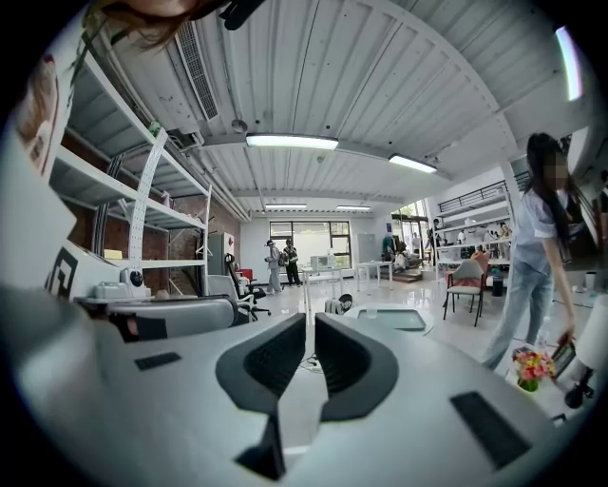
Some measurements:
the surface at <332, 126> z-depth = 179.9 cm
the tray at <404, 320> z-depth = 61.5 cm
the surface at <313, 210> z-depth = 509.2 cm
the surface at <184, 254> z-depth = 190.3 cm
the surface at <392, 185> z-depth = 359.3 cm
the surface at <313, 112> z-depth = 154.1 cm
